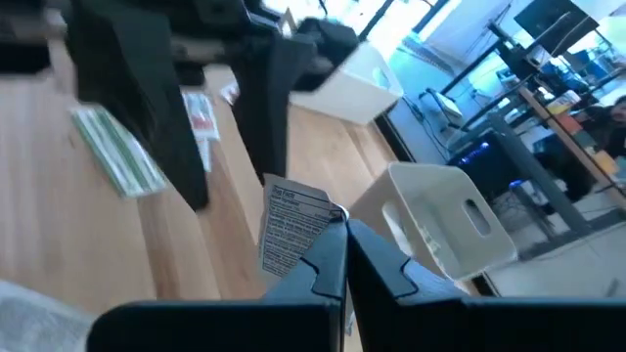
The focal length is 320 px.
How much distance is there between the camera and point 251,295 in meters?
0.257

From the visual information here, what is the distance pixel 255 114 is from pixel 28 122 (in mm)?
200

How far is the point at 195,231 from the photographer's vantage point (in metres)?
0.261

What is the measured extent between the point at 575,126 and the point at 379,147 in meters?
2.811

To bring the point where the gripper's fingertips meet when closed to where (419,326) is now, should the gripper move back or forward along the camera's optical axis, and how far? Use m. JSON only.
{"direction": "back", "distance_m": 0.062}

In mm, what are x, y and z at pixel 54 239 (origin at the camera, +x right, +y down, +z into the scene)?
(-172, 41, 202)

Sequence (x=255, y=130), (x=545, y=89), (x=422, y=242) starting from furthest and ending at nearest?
(x=545, y=89)
(x=422, y=242)
(x=255, y=130)

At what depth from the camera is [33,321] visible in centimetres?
17.5

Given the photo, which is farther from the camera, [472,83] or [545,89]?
[472,83]

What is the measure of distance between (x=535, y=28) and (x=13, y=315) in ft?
12.150

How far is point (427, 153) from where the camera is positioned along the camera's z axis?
2.908 meters

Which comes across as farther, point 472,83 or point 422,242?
point 472,83

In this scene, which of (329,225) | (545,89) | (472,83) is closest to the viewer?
(329,225)

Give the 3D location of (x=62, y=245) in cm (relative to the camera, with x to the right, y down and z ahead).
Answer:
(-16.7, 4.6, 20.2)

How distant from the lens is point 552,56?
9.125 feet

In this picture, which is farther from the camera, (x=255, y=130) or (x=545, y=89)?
(x=545, y=89)

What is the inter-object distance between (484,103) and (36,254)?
4.032 meters

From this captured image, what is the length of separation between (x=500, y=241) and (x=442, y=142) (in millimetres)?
3064

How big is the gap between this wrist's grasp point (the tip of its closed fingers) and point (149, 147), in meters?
0.090

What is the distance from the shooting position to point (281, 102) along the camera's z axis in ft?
0.507

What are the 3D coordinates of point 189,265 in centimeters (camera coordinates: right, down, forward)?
(-10.1, 6.9, 24.2)

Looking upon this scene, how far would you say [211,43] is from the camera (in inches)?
6.12

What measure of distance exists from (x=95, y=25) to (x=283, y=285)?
0.112m

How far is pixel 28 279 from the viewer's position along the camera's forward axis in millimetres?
184

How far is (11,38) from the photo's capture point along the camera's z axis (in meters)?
0.115

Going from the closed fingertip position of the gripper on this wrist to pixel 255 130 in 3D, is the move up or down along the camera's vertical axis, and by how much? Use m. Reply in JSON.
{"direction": "up", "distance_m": 0.041}

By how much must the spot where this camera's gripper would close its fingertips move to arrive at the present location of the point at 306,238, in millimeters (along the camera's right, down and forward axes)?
(-15, 5, 7)
